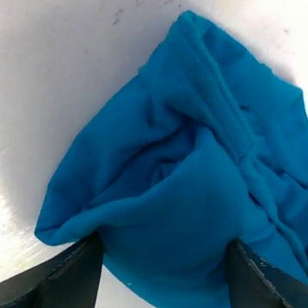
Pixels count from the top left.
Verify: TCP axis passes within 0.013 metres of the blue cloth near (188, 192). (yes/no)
No.

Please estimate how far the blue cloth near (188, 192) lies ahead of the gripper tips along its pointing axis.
0.2 inches.

